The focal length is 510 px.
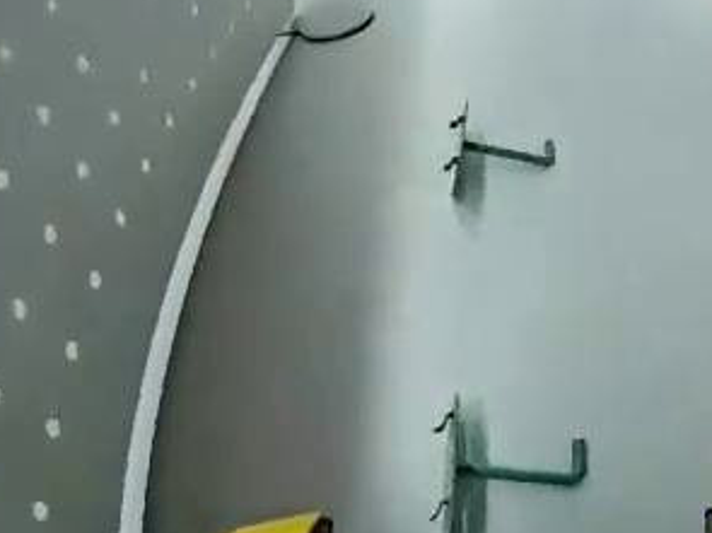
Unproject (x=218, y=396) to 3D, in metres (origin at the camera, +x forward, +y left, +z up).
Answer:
(0.182, 0.053, -0.047)

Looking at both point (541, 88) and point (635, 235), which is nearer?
point (635, 235)

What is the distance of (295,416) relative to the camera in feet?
0.56

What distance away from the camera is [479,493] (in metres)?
0.14

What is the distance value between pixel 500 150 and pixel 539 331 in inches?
3.24

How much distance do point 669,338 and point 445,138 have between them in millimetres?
132

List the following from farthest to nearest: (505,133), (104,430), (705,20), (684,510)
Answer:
(705,20)
(505,133)
(104,430)
(684,510)

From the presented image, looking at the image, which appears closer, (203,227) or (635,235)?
(635,235)

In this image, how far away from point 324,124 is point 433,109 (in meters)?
0.06

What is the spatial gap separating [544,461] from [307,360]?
0.287 ft

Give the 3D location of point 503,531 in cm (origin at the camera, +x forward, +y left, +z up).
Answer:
(13.0, -3.8, -7.8)

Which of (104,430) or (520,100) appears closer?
(104,430)

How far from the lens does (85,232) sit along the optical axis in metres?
0.16

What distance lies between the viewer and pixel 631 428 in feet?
0.44

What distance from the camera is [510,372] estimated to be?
157 millimetres

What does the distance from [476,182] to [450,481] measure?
0.401 feet

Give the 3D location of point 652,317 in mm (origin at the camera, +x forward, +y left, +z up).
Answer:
(151, -100, -17)

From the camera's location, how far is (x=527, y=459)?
0.14m

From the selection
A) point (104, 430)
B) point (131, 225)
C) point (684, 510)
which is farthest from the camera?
point (131, 225)

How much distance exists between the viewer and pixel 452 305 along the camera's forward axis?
0.578ft

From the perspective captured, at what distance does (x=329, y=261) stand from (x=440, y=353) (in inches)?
2.37

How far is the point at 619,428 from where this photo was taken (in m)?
0.14

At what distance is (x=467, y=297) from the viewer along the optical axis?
0.18 m
